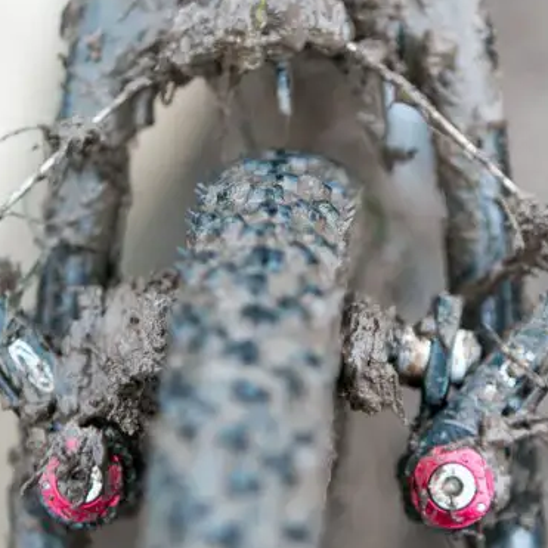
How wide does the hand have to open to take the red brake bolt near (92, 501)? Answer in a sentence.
I'd estimate 1.8 cm.
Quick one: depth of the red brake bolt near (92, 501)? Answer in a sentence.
I'd estimate 34.7 cm.
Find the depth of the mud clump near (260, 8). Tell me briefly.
35.8 cm or so.
